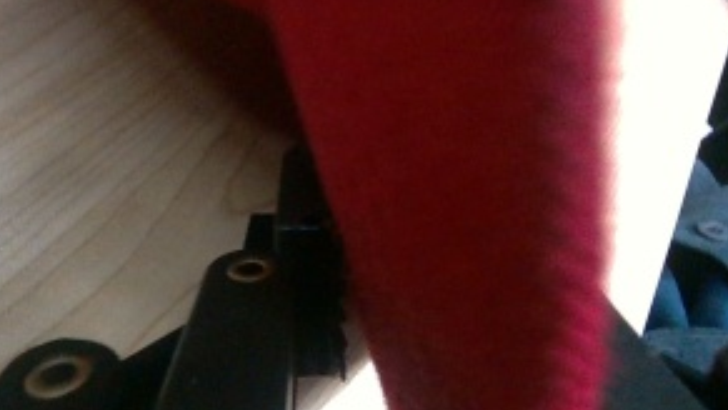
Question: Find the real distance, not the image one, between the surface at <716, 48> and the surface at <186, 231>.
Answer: 32.8cm

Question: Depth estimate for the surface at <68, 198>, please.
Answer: 10.8cm

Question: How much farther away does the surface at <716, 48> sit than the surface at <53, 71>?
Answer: 21.0cm

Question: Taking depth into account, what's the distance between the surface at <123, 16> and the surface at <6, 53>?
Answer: 2.9cm

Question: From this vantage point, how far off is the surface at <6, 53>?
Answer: 10.7cm

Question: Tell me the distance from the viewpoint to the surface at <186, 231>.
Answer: 12.1cm

